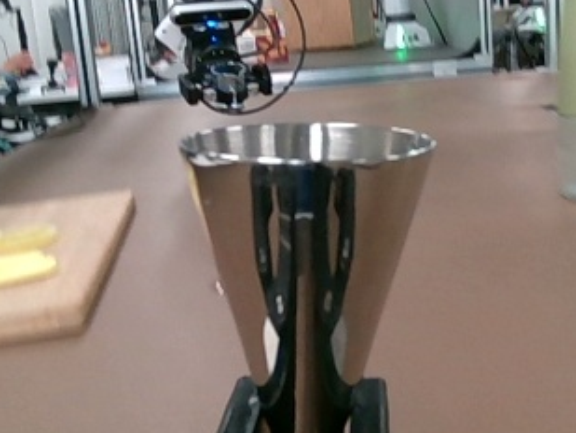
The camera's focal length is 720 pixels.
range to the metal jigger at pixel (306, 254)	4.5 in
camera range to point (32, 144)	53.1 in
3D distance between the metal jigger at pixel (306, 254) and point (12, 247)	23.1 in
